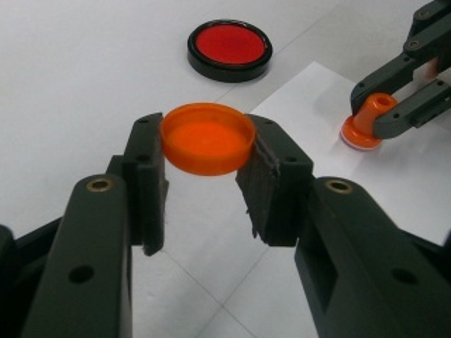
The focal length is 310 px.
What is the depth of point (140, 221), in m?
0.089
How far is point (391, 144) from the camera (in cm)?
20.9
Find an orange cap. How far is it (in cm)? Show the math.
Position in the image: (357, 128)
Edge pixels: (356, 148), (378, 93)
Apparent span = √((378 − 356)² + (148 − 93)²) = 59 px
True span ≈ 3.6 cm
Depth = focal length × true span / apparent span = 310 × 3.6 / 59 = 18.9 cm
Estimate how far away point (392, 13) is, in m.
0.307
